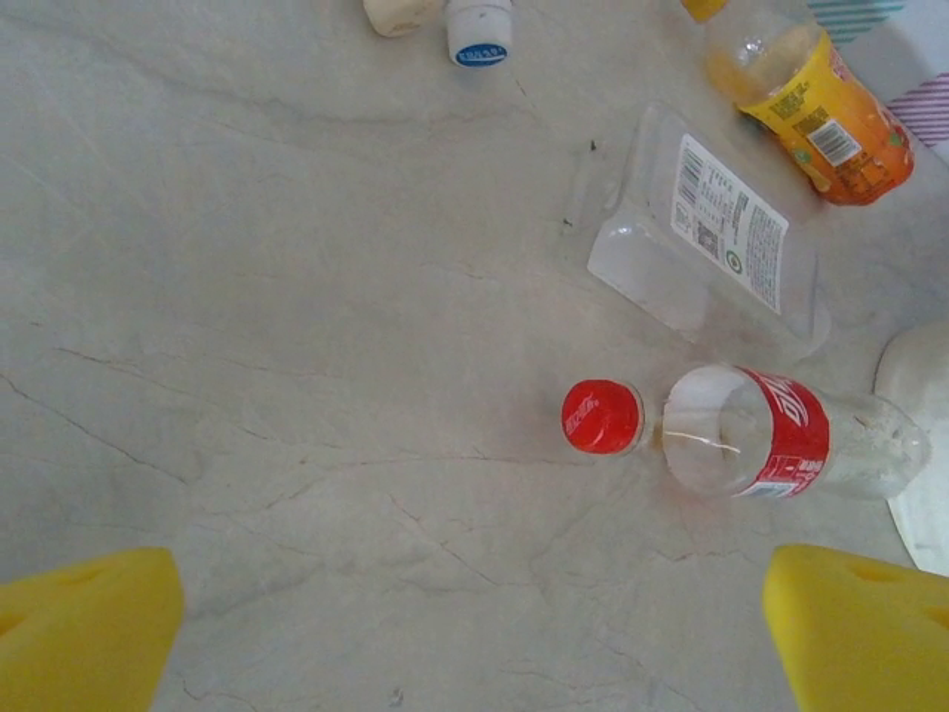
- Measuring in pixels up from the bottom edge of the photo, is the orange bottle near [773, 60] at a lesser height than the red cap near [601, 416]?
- no
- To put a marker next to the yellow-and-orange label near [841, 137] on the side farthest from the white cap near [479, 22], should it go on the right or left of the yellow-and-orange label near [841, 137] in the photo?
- right
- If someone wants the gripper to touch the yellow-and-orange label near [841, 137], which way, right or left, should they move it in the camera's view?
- right
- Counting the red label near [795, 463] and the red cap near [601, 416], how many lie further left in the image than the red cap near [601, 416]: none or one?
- none
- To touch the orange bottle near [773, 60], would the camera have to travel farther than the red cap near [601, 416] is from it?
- yes
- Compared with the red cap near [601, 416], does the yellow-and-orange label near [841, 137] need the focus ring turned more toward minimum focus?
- no
